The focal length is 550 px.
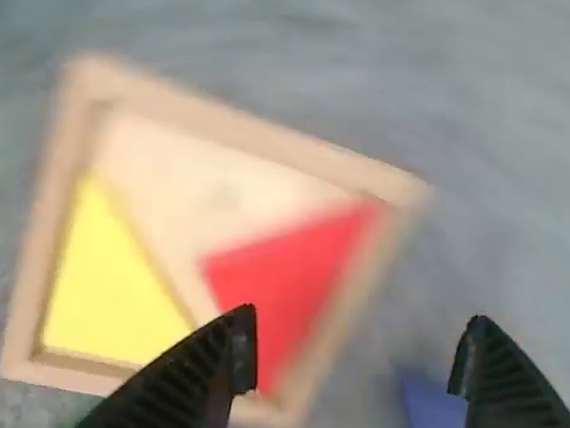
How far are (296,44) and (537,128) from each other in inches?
3.64

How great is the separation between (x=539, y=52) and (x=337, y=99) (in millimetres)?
69

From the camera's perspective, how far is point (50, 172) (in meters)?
0.19

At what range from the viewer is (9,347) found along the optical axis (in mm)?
208

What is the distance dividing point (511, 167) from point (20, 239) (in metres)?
0.18

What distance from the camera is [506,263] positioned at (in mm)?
223

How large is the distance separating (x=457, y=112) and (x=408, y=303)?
3.16 inches

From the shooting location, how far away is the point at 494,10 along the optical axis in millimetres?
177

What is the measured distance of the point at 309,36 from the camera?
0.18 metres

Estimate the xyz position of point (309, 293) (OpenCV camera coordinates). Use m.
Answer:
(0.010, 0.031, 0.215)

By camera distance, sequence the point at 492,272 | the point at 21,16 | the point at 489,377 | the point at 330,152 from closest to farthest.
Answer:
the point at 489,377
the point at 21,16
the point at 330,152
the point at 492,272

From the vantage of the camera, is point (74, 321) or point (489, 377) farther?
point (74, 321)

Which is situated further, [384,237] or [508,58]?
[384,237]

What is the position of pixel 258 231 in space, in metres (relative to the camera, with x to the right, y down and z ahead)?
(-0.010, 0.006, 0.204)

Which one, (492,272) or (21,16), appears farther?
(492,272)

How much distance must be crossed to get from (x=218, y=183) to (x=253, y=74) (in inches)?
1.55

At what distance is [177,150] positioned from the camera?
0.618ft

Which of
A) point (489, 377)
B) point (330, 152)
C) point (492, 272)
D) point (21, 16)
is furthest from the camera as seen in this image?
point (492, 272)

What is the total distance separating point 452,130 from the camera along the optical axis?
0.642ft

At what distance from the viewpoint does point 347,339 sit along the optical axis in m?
0.23

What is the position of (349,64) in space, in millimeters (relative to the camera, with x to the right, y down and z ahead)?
(21, -49, 182)

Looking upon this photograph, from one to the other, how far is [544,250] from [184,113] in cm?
15.2

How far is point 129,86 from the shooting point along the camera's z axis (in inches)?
7.04
